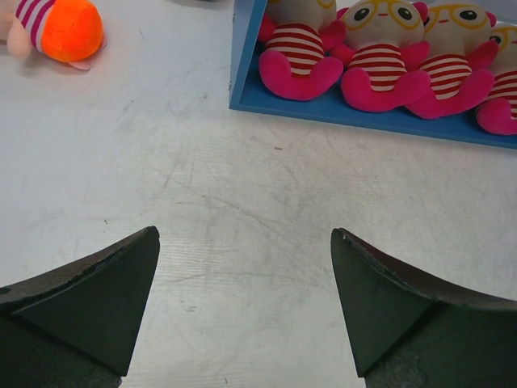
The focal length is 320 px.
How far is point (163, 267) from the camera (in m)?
0.351
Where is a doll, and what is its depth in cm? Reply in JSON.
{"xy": [383, 46], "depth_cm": 42.6}
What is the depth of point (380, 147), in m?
0.473
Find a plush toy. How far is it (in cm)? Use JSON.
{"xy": [299, 30], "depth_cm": 40.3}
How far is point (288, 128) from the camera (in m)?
0.449
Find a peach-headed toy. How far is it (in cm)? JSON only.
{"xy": [498, 111], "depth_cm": 45.8}
